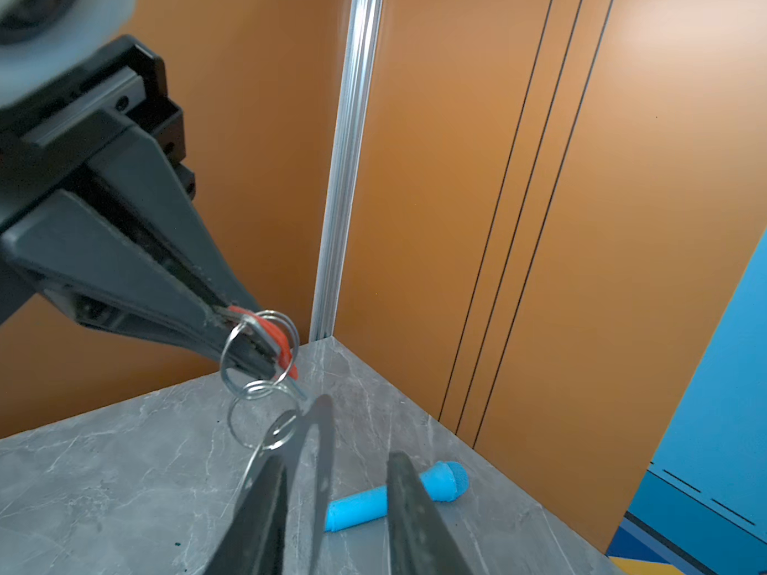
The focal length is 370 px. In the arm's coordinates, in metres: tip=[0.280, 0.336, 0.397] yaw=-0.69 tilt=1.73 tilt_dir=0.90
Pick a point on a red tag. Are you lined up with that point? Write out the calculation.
Red tag: pixel (284, 348)
Spot straight below the gripper: below the image
Error right in the image ≈ -0.017 m
Error up in the image ≈ 0.029 m
Image right, in the arm's axes = (cos(yaw), sin(yaw)) = (cos(-0.69), sin(-0.69)) = (0.771, -0.637)
Image up, in the arm's axes = (-sin(yaw), cos(yaw)) = (0.637, 0.771)
Move = error right * image right + error up * image up = -0.017 * (0.771, -0.637) + 0.029 * (0.637, 0.771) = (0.005, 0.033) m
New position = tip + move = (0.280, 0.336) + (0.005, 0.033) = (0.285, 0.369) m
Length of the move = sqrt(0.005^2 + 0.033^2) = 0.033 m
Lined up (within 0.02 m)? 0.033 >= 0.02, so no
